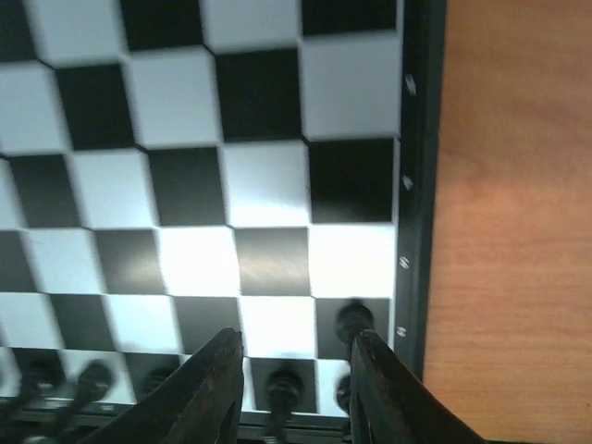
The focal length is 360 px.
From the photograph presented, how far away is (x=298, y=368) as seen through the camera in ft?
0.536

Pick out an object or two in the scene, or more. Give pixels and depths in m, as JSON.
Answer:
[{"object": "black pawn", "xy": [356, 320], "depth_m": 0.147}]

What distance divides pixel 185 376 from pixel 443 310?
0.131 metres

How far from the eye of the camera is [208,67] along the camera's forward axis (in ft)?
0.414

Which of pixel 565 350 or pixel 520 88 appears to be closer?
pixel 520 88

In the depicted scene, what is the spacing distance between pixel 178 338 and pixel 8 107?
0.384 feet

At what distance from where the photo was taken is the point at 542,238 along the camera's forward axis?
0.147 metres

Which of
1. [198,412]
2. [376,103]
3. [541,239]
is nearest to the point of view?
[198,412]

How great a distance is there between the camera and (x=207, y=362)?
7.2 cm

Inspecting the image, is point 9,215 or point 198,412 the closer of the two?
point 198,412

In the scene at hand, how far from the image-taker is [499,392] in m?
0.174

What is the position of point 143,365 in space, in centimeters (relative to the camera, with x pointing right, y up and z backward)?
(-7.4, -7.0, -17.4)

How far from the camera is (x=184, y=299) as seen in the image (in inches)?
6.24

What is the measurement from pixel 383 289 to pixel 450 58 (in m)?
0.090

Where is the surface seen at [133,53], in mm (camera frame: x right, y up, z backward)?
(-58, 60, -128)

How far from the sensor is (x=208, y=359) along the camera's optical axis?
7.3 cm

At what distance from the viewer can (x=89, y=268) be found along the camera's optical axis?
160mm

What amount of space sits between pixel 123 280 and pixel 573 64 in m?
0.195
